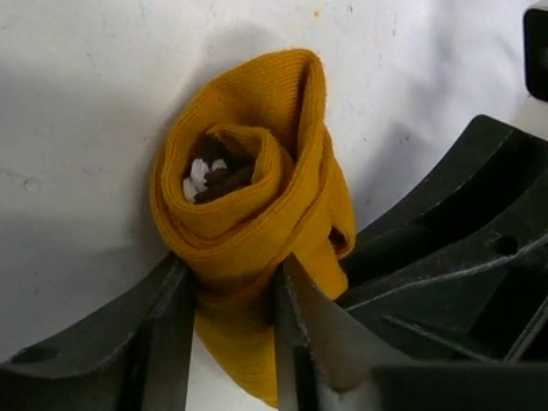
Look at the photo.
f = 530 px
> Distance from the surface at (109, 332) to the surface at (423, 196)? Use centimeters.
Around 15.0 centimeters.
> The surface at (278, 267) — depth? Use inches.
5.1 inches from the camera.
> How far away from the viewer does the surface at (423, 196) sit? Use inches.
Maybe 8.1 inches.
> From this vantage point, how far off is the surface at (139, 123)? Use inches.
Somewhere near 5.6 inches.
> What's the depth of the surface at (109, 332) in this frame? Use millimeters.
85 millimeters or so.
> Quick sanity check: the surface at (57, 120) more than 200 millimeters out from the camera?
No.
